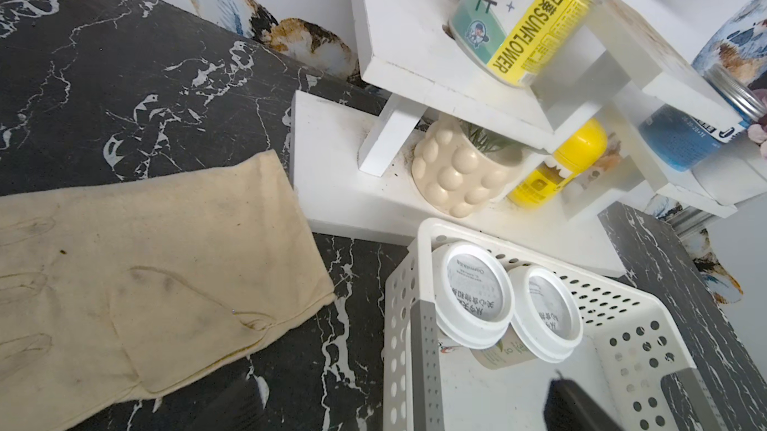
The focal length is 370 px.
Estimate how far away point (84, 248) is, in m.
0.21
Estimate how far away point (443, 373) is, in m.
0.28
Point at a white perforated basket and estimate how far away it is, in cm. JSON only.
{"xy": [631, 330], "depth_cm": 39.2}
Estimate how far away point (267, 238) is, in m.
0.27
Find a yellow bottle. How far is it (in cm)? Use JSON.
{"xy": [579, 152], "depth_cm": 41.0}
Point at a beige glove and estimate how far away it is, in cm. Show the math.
Pixel: (70, 300)
Edges: (17, 195), (112, 403)
Size in the image = √((112 − 17)² + (403 − 195)²) = 229 px
True size ≈ 12.4 cm
Distance = focal length × true size / size in the image = 370 × 12.4 / 229 = 20.0 cm
